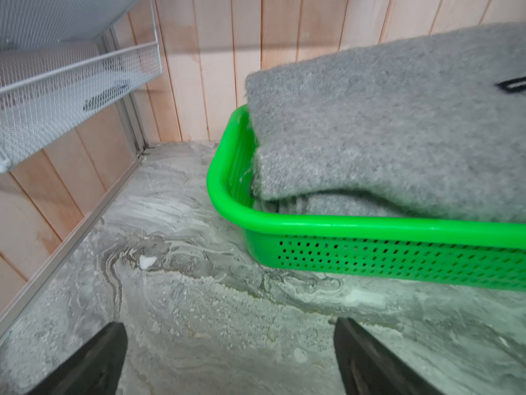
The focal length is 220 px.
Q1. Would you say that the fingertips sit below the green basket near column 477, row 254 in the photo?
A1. yes

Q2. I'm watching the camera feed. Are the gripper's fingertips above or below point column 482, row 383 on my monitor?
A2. above

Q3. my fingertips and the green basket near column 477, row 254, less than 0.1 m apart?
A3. no

